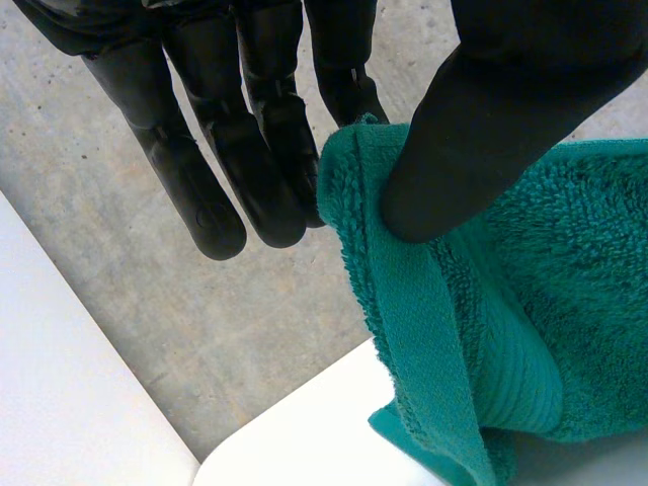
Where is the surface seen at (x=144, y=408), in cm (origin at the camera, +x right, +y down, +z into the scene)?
(-25.3, 22.7, 55.3)

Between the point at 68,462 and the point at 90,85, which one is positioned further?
the point at 90,85

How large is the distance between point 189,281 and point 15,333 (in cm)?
22.2

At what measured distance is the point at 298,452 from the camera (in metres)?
0.427

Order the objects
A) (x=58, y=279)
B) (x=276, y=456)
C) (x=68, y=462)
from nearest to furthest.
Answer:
(x=68, y=462) → (x=276, y=456) → (x=58, y=279)

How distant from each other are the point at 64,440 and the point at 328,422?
0.269 meters

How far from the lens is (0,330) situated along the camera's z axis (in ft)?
1.340

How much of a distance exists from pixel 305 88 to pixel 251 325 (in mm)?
371

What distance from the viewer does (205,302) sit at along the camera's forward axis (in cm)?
60.2

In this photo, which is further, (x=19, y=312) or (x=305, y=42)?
(x=305, y=42)

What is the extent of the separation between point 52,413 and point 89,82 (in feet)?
1.488

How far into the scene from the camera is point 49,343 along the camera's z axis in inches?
18.03

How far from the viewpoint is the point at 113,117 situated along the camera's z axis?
0.583 m

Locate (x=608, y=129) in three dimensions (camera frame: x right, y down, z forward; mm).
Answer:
(465, -193, 647)

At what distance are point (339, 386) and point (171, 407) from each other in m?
0.273

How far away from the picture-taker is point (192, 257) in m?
0.598

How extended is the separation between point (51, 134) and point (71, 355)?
32.6 centimetres

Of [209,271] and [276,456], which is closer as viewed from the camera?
[276,456]

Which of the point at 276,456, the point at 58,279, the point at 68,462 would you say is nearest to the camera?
the point at 68,462

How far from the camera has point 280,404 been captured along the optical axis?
0.595 m

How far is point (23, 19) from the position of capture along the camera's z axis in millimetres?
568

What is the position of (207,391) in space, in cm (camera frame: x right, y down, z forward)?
(-18.0, 22.2, 60.6)

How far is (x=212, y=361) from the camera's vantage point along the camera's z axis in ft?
1.985
